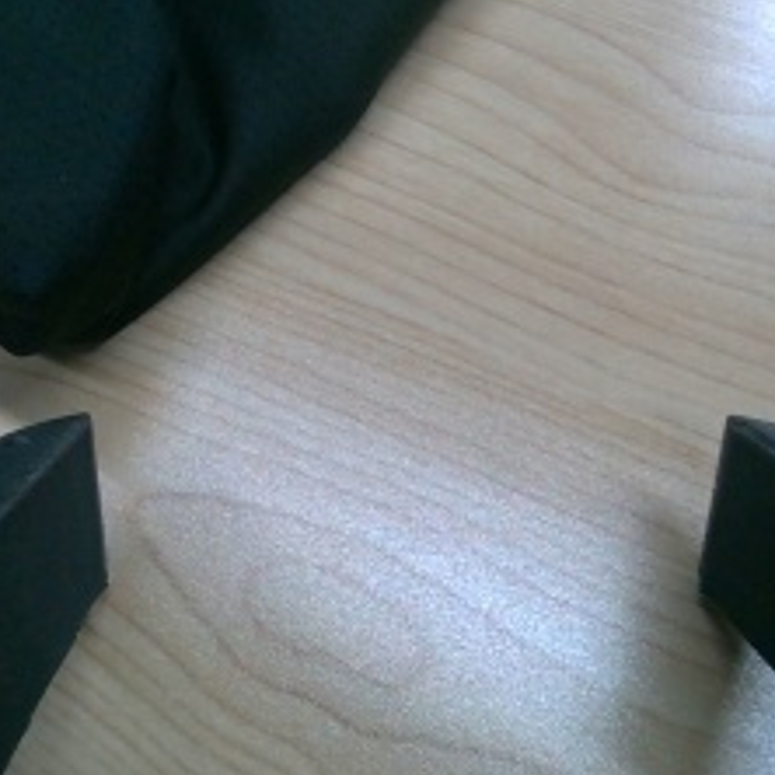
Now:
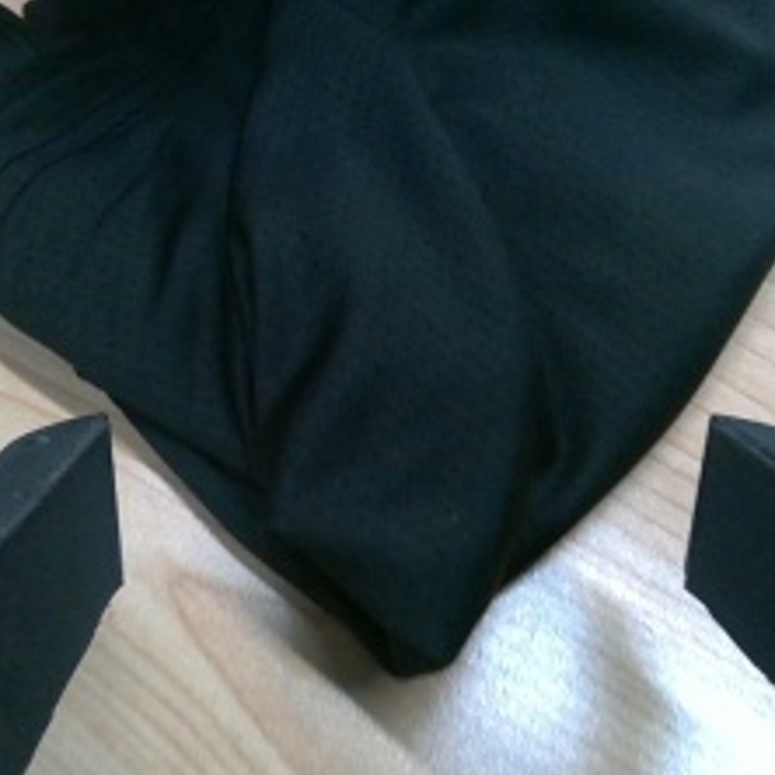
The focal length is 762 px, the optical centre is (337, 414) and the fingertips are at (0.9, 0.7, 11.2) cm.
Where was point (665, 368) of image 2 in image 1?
[327, 88]
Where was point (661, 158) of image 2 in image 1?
out of view
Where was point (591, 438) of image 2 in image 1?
[235, 146]
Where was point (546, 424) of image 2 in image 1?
[187, 128]
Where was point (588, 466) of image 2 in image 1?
[231, 172]
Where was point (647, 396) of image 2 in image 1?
[304, 114]
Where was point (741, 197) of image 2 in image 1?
out of view
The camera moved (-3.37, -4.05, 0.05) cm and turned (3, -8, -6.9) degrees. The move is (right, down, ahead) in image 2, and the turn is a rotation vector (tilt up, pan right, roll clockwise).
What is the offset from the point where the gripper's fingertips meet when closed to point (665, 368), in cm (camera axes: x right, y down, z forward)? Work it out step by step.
Same point in image 1: (327, 88)
Lens distortion: small
Corrected for the turn = (327, 88) rotated by (-3, 8, 6.9) degrees = (469, 138)
Shift in y = 138 - 368 = -230 px
Pixels from centre = 138 - 414 = -276 px
Depth = (focal length * move down - pixels from centre * move ahead) / shift = (762 * (-4.05) - (-276) * 0.05) / (-230) = (-3086.1 - (-13.8)) / (-230) = -3072.3 / (-230) = 13.4 cm
Right of the camera = (x - centre x) * depth / focal length = (665 - 337) * 13.4 / 762 = 5.8 cm
Down from the camera = (y - centre y) * depth / focal length = (368 - 414) * 13.4 / 762 = -0.8 cm
From the fingertips = (right, down, depth) - fingertips = (5.8, -0.8, 13.4) - (0.9, 0.7, 11.2) = (4.9, -1.5, 2.2) cm
Between the fingers? no
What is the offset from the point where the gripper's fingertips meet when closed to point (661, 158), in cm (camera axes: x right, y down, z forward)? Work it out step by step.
Same point in image 1: out of view, so can't triangulate
Depth: about 14.9 cm
Right of the camera = (x - centre x) * depth / focal length = (661 - 337) * 14.9 / 762 = 6.3 cm
Down from the camera = (y - centre y) * depth / focal length = (158 - 414) * 14.9 / 762 = -5.0 cm
From the fingertips = (right, down, depth) - fingertips = (6.3, -5.0, 14.9) - (0.9, 0.7, 11.2) = (5.4, -5.7, 3.7) cm
Between the fingers? no
